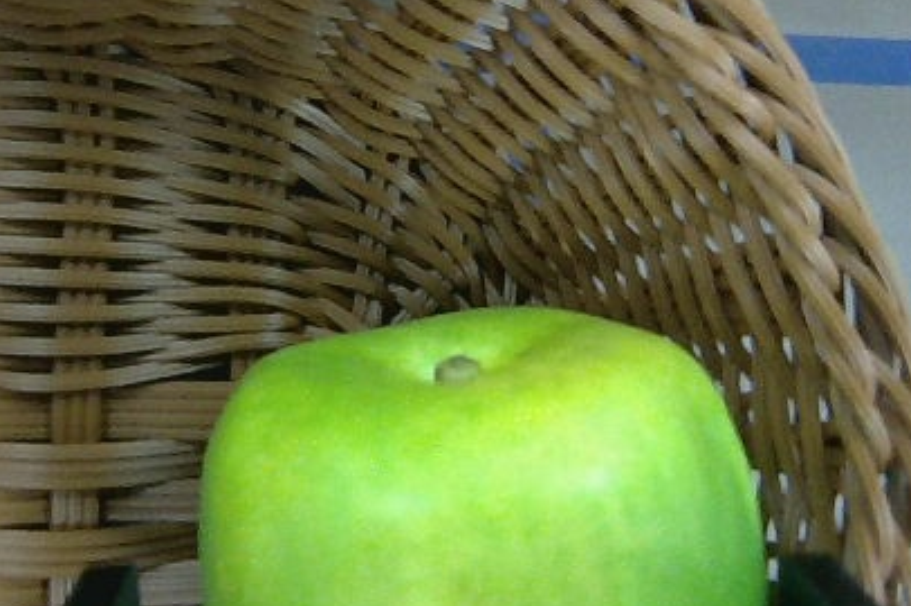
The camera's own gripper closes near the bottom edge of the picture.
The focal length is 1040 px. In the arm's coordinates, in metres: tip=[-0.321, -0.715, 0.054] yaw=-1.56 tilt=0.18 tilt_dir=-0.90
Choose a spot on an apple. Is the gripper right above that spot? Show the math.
Apple: pixel (483, 533)
Where the gripper would land: (454, 589)
Error right in the picture ≈ -0.003 m
Error up in the picture ≈ 0.018 m
Picture right, in the arm's axes = (cos(yaw), sin(yaw)) = (cos(-1.56), sin(-1.56)) = (0.011, -1.000)
Picture up, in the arm's axes = (-sin(yaw), cos(yaw)) = (1.000, 0.011)
Move = error right · picture right + error up · picture up = -0.003 · (0.011, -1.000) + 0.018 · (1.000, 0.011) = (0.018, 0.003) m
Goal = tip + move = (-0.321, -0.715) + (0.018, 0.003) = (-0.303, -0.712) m
Distance to move = √(0.018² + 0.003²) = 0.018 m
Lined up (within 0.02 m)? 0.018 < 0.02, so yes
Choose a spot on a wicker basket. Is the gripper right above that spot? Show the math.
Wicker basket: pixel (133, 28)
Where the gripper would land: (454, 589)
Error right in the picture ≈ -0.049 m
Error up in the picture ≈ 0.093 m
Picture right, in the arm's axes = (cos(yaw), sin(yaw)) = (cos(-1.56), sin(-1.56)) = (0.011, -1.000)
Picture up, in the arm's axes = (-sin(yaw), cos(yaw)) = (1.000, 0.011)
Move = error right · picture right + error up · picture up = -0.049 · (0.011, -1.000) + 0.093 · (1.000, 0.011) = (0.092, 0.050) m
Goal = tip + move = (-0.321, -0.715) + (0.092, 0.050) = (-0.229, -0.665) m
Distance to move = √(0.092² + 0.050²) = 0.105 m
Lined up (within 0.02 m)? 0.105 ≥ 0.02, so no
